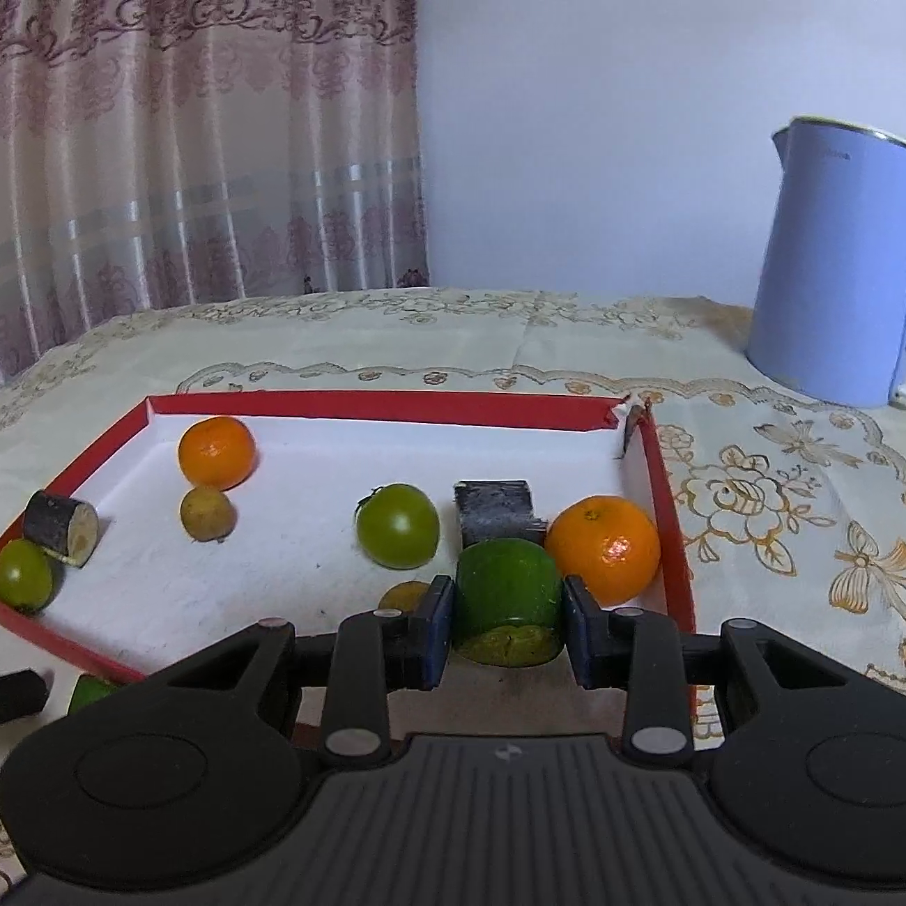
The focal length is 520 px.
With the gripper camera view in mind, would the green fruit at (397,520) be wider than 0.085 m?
no
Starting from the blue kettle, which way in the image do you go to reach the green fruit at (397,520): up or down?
down
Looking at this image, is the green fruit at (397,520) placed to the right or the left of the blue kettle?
left
